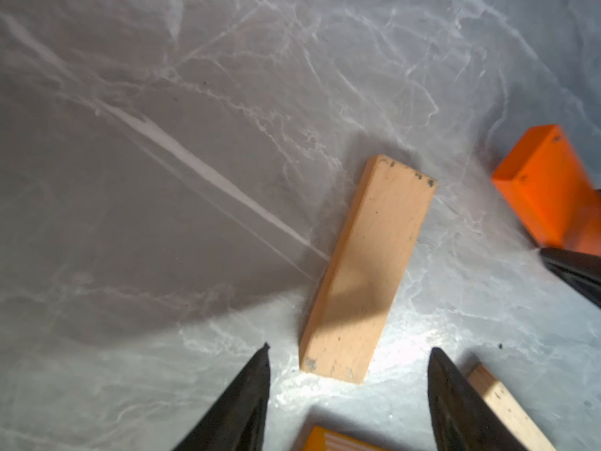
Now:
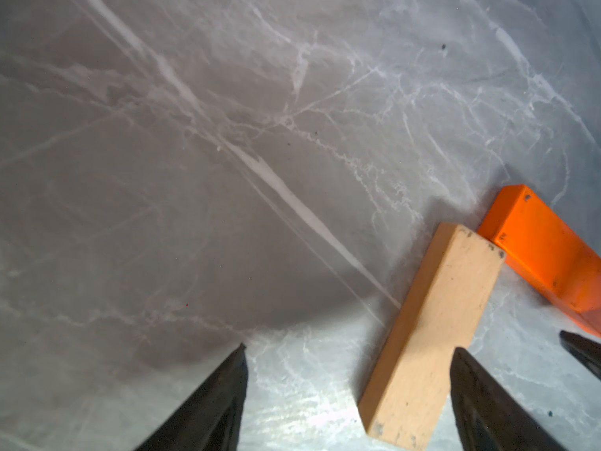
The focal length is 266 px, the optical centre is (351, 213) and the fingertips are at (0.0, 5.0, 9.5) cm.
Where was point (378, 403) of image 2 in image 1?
[309, 340]
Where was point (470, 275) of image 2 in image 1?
[397, 207]
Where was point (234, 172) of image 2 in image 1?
[120, 136]
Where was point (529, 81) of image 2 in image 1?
out of view
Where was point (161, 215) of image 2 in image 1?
[48, 190]
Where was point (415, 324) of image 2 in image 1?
[340, 264]
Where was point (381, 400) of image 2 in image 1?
[312, 337]
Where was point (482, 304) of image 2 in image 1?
[412, 237]
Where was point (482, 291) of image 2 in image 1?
[411, 222]
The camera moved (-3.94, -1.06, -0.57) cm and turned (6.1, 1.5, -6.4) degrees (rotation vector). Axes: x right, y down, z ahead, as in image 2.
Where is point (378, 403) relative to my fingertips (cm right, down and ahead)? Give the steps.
In image 1: (309, 340)
Lens distortion: small
Without the rotation = (309, 340) rotated by (-6.1, -1.5, 6.4) degrees = (283, 371)
Disparity in x = 283 − 378 = -95 px
Pixels from centre = 283 − 351 = -68 px
Depth = (focal length × move right − pixels from centre × move ahead) / disparity = (266 × (-3.94) − (-68) × (-0.57)) / (-95) = (-1048.04 − 38.76) / (-95) = -1086.8 / (-95) = 11.4 cm
Right of the camera ≈ 1.2 cm
Down from the camera ≈ 7.6 cm
Offset = (right, down, depth) − fingertips = (1.2, 7.6, 11.4) − (0.0, 5.0, 9.5) = (1.2, 2.6, 1.9) cm
Between the fingers? no
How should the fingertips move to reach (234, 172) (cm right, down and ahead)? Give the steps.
In image 1: (120, 136)
Lens distortion: small
Without the rotation = (120, 136) rotated by (-6.1, -1.5, 6.4) degrees = (123, 139)
Disparity in x = 123 − 234 = -111 px
Pixels from centre = 123 − 351 = -228 px
Depth = (focal length × move right − pixels from centre × move ahead) / disparity = (266 × (-3.94) − (-228) × (-0.57)) / (-111) = (-1048.04 − 129.96) / (-111) = -1178 / (-111) = 10.6 cm
Right of the camera = (x − centre x) × depth / focal length = (234 − 351) × 10.6 / 266 = -4.7 cm
Down from the camera = (y − centre y) × depth / focal length = (172 − 213) × 10.6 / 266 = -1.6 cm
Offset = (right, down, depth) − fingertips = (-4.7, -1.6, 10.6) − (0.0, 5.0, 9.5) = (-4.7, -6.6, 1.1) cm
Between the fingers? no
